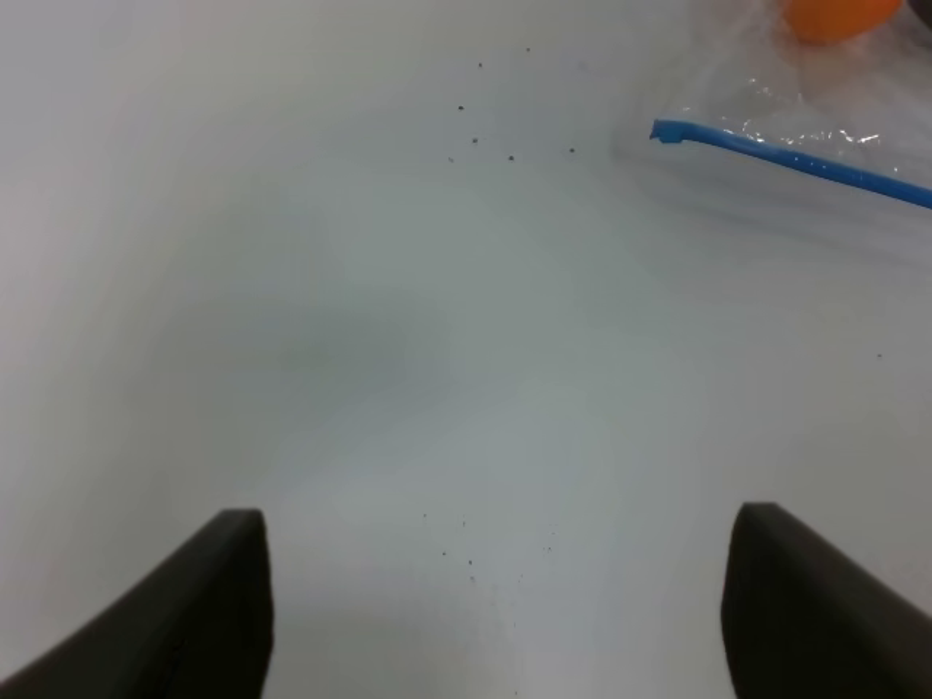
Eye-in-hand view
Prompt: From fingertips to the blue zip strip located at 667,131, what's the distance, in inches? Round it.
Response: 16

